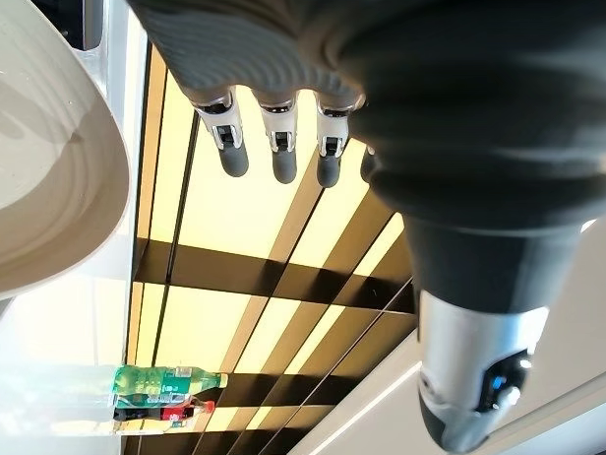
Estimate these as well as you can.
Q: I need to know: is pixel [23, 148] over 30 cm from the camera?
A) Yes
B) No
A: B)
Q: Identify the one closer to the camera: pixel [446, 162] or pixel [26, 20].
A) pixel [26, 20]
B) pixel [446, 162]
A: B)
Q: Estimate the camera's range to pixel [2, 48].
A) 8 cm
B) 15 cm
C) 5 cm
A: B)
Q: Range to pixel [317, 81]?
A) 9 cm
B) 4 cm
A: A)
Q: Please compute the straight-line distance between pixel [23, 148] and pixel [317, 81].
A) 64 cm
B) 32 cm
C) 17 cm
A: C)
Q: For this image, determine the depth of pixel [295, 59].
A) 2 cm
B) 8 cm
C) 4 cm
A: B)
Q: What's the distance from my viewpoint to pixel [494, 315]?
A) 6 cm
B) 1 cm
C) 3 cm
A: A)
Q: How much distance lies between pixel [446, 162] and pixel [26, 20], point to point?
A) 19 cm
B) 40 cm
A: A)
